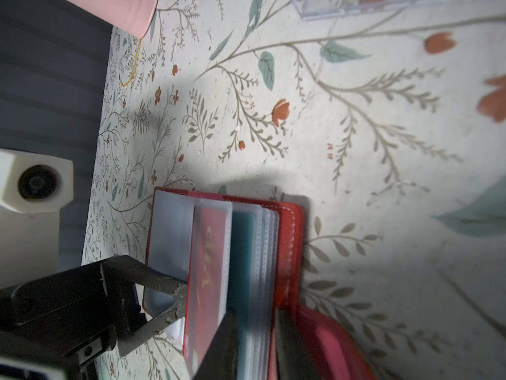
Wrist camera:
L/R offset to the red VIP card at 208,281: left by 2.5 centimeters
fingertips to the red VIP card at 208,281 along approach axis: 1.5 centimeters
